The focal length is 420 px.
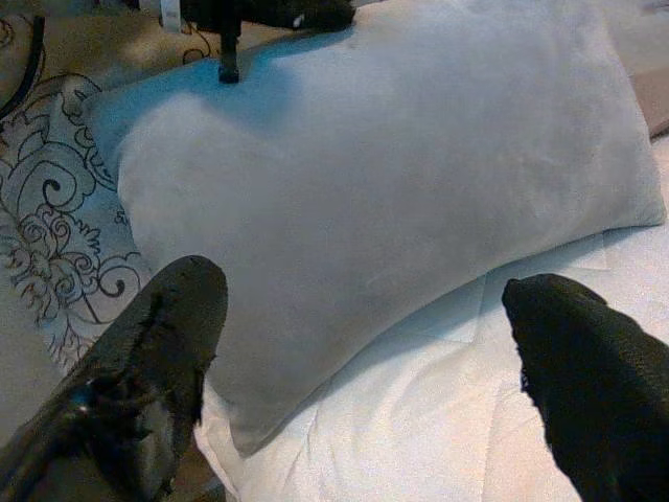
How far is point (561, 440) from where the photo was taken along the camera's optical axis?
80 millimetres

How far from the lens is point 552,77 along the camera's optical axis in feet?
0.99

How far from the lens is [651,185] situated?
355 millimetres

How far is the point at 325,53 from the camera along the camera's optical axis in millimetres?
273

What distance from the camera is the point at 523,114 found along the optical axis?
0.967 feet

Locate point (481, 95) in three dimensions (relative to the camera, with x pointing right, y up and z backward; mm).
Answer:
(100, 102, -283)

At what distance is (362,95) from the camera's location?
261 mm

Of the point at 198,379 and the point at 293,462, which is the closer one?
the point at 198,379

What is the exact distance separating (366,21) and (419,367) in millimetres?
237

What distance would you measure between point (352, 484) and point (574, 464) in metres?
0.19

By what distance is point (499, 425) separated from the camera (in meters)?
0.24

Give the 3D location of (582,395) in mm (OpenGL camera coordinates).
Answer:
(44, -26, -74)

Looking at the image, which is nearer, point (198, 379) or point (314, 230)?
point (198, 379)

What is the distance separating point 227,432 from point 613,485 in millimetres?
262

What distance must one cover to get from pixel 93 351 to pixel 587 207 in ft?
1.17

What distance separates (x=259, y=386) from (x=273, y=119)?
0.17 meters

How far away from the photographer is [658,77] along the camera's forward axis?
44.3 cm

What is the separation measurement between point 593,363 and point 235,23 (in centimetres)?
27.1

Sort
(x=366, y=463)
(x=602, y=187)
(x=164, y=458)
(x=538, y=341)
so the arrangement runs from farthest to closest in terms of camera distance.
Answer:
(x=602, y=187)
(x=366, y=463)
(x=538, y=341)
(x=164, y=458)

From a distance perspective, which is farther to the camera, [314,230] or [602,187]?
[602,187]

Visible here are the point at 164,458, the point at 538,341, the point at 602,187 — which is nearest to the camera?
the point at 164,458

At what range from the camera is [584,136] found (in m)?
0.32

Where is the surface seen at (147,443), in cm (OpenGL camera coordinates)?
(-2.7, -2.9, -6.3)
